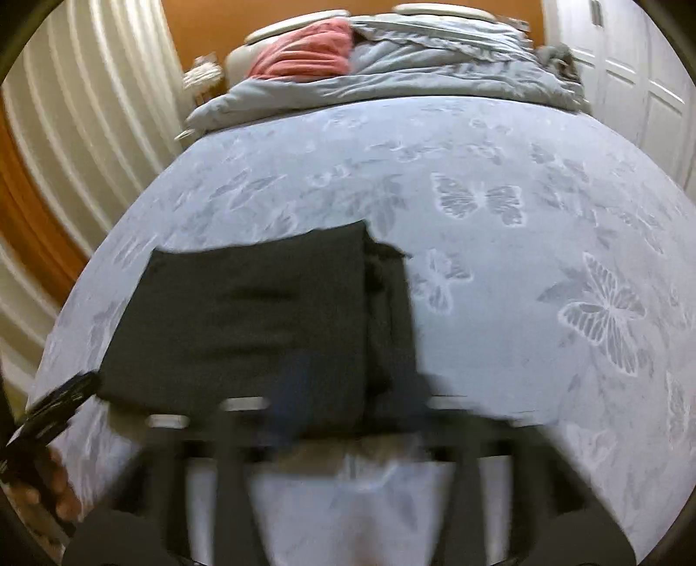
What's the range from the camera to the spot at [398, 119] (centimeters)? Approximately 53.9cm.
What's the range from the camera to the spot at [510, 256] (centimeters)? Approximately 23.5cm.
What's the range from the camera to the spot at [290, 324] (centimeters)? Approximately 18.0cm.
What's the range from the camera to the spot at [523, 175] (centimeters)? Approximately 32.4cm.
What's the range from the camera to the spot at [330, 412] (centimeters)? Approximately 13.9cm.
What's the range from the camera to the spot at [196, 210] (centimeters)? Approximately 41.9cm.
